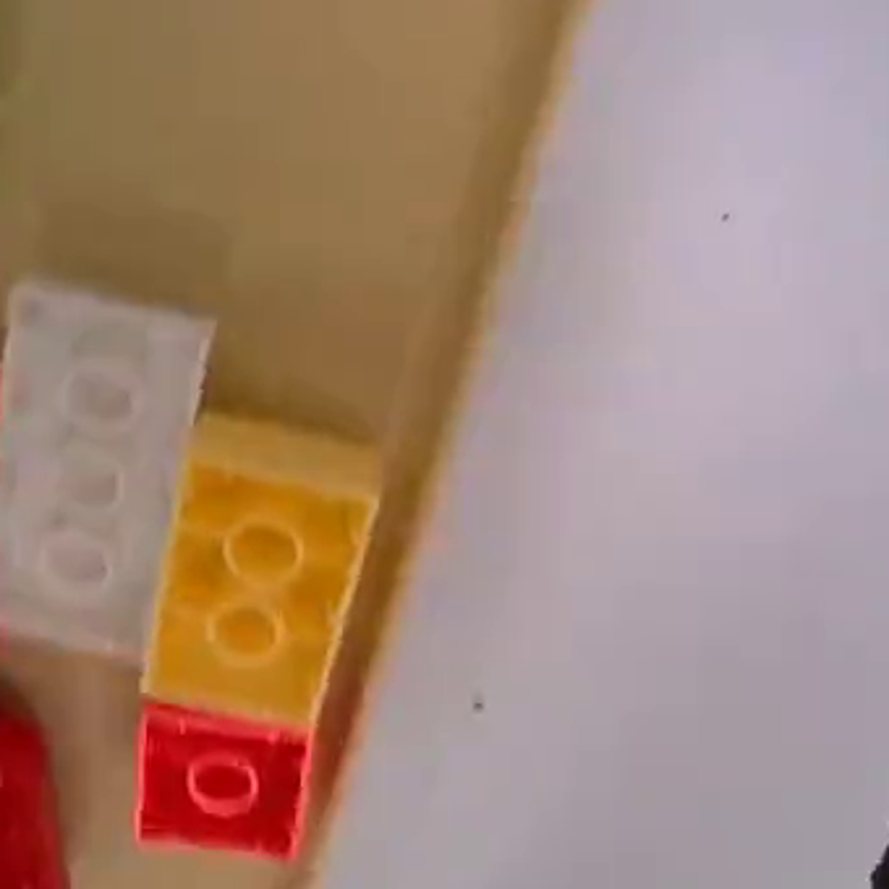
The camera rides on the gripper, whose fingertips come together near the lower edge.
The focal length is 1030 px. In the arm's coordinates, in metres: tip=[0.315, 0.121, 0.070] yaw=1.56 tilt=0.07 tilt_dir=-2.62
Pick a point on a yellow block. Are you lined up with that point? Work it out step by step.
Yellow block: at (249, 560)
Where the gripper would land: (406, 495)
Error right in the image ≈ -0.024 m
Error up in the image ≈ -0.001 m
Image right, in the arm's axes = (cos(yaw), sin(yaw)) = (cos(1.56), sin(1.56)) = (0.011, 1.000)
Image up, in the arm's axes = (-sin(yaw), cos(yaw)) = (-1.000, 0.011)
Move = error right × image right + error up × image up = -0.024 × (0.011, 1.000) + (-0.001) × (-1.000, 0.011) = (0.001, -0.024) m
New position = tip + move = (0.315, 0.121) + (0.001, -0.024) = (0.316, 0.097) m
Length of the move = √(0.001² + (-0.024)²) = 0.024 m
Lined up (within 0.02 m)? 0.024 ≥ 0.02, so no
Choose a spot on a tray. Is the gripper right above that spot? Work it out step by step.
Tray: at (315, 260)
Where the gripper would land: (406, 495)
Error right in the image ≈ -0.014 m
Error up in the image ≈ 0.042 m
Image right, in the arm's axes = (cos(yaw), sin(yaw)) = (cos(1.56), sin(1.56)) = (0.011, 1.000)
Image up, in the arm's axes = (-sin(yaw), cos(yaw)) = (-1.000, 0.011)
Move = error right × image right + error up × image up = -0.014 × (0.011, 1.000) + 0.042 × (-1.000, 0.011) = (-0.042, -0.014) m
New position = tip + move = (0.315, 0.121) + (-0.042, -0.014) = (0.273, 0.107) m
Length of the move = √((-0.042)² + (-0.014)²) = 0.044 m
Lined up (within 0.02 m)? 0.044 ≥ 0.02, so no
